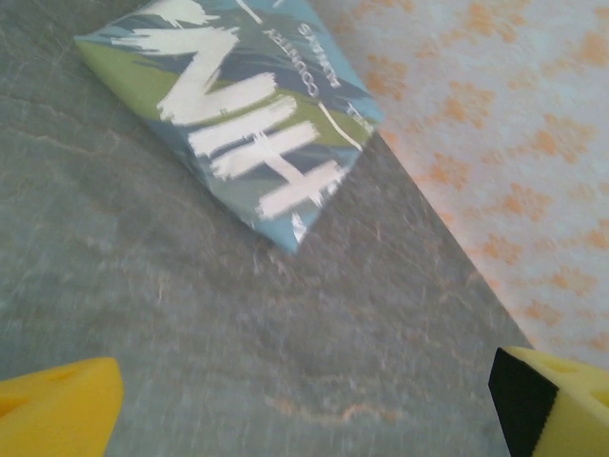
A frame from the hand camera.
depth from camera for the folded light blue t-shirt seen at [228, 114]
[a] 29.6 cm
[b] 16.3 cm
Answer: [a]
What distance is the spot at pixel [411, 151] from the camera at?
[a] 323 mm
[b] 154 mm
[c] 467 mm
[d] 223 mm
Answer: [c]
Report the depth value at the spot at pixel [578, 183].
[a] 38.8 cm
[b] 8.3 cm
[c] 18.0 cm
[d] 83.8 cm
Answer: [a]
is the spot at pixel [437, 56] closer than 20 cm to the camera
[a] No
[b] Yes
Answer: [a]
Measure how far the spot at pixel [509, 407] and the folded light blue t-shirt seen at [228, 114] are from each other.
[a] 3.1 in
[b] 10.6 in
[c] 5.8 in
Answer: [b]
